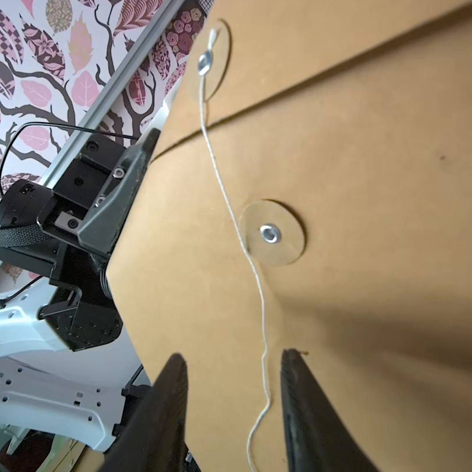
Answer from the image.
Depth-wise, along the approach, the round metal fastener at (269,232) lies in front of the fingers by 18mm.
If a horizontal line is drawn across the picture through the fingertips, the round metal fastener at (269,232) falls above it.
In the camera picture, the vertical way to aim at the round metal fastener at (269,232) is up.
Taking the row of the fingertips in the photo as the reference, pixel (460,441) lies below it.
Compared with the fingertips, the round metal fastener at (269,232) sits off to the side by 11mm to the right.
